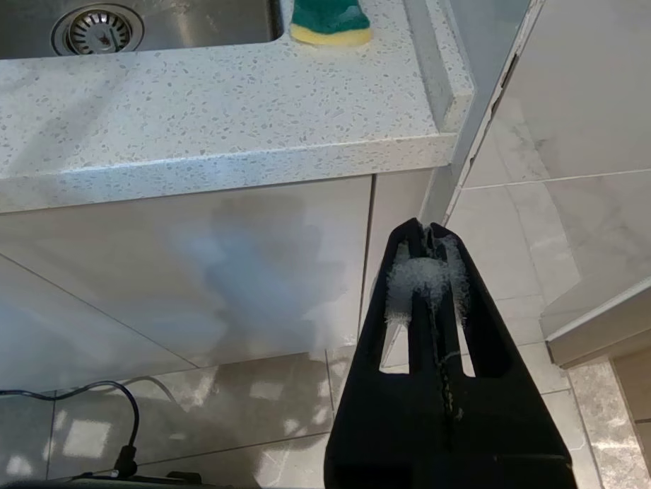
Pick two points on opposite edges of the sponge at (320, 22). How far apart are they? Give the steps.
Actual span ≈ 5.4 cm
Endpoints: (291, 22), (369, 22)
Span in pixels = 369 - 291 = 78 px
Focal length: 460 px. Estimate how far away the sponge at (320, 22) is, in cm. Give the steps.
Distance = focal length · actual span / span in pixels = 460 · 5.4 / 78 = 31.8 cm
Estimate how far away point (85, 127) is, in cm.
28.9
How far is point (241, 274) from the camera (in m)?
0.503
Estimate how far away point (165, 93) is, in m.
0.302
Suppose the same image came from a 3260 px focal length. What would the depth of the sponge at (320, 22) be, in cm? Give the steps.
Distance = focal length · actual span / span in pixels = 3260 · 5.4 / 78 = 225.7 cm
